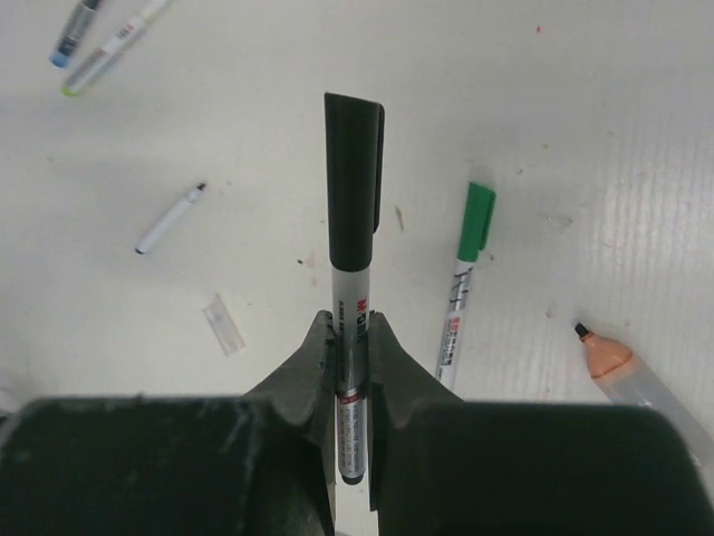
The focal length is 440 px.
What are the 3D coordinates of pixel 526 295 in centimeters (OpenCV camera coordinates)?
(9.1, 1.3, 23.5)

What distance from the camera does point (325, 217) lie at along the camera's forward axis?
276 millimetres

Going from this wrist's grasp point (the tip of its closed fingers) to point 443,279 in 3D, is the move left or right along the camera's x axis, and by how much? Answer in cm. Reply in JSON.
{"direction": "right", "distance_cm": 5.1}

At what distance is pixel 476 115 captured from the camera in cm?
22.9

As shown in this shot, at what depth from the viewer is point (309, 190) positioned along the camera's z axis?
0.908 ft

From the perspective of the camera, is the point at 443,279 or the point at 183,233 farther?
the point at 183,233

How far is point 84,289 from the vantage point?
386 mm

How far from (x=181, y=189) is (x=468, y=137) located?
0.209 metres

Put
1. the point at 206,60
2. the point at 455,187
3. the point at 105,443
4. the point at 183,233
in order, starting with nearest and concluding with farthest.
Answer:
1. the point at 105,443
2. the point at 455,187
3. the point at 206,60
4. the point at 183,233

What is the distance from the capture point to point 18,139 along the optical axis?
385 millimetres

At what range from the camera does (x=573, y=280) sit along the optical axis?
0.736 ft

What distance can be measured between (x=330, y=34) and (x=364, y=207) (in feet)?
0.655

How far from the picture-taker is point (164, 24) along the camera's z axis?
0.299 metres

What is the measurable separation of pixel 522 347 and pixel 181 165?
26.2 centimetres

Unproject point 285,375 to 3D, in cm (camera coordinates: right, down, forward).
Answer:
(-1.5, 2.2, 9.0)

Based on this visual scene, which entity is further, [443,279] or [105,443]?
[443,279]

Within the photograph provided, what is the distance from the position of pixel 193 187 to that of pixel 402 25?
180mm

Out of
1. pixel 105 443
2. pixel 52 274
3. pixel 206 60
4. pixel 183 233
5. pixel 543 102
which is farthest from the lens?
pixel 52 274

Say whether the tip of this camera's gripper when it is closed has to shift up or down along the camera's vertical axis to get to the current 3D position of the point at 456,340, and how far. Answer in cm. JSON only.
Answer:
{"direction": "down", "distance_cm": 2.2}

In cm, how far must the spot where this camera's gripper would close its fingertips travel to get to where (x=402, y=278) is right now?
11.7

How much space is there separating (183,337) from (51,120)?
0.217m

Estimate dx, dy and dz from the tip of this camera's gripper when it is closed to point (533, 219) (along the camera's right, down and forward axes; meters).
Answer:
(0.093, -0.045, 0.078)

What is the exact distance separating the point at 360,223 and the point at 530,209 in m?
0.158

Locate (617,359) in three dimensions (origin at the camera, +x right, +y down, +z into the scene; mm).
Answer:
(127, 43, 211)

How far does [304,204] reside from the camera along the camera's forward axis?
0.920ft

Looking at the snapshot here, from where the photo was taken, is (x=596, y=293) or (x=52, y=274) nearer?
(x=596, y=293)

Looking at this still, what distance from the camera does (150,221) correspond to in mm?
338
